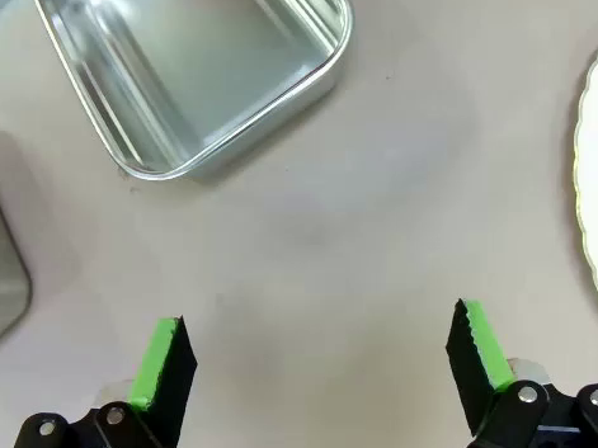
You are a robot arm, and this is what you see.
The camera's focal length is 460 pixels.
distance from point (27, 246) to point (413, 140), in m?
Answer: 0.248 m
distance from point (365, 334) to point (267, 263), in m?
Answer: 0.063 m
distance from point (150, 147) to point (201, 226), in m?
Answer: 0.051 m
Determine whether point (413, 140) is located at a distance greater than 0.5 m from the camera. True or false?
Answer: False
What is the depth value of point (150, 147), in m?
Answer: 0.239 m
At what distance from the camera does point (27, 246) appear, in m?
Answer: 0.267 m
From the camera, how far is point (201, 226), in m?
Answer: 0.248 m
